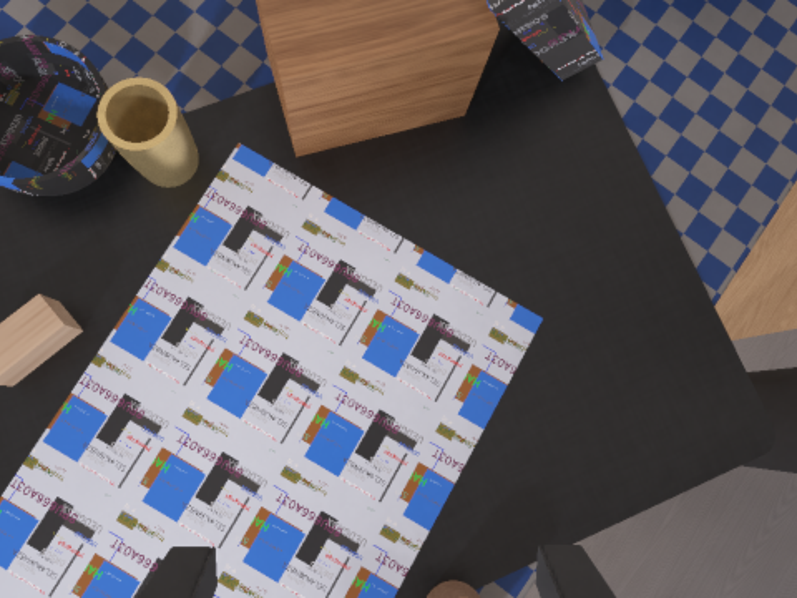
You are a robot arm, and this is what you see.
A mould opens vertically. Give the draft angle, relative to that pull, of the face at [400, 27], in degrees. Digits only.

90

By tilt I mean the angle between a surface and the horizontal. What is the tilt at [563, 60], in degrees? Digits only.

90

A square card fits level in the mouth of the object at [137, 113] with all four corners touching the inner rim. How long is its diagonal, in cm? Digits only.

3.1

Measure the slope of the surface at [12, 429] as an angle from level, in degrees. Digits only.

0

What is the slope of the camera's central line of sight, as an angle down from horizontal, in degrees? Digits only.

79

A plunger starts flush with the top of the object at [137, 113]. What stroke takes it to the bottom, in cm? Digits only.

5.4

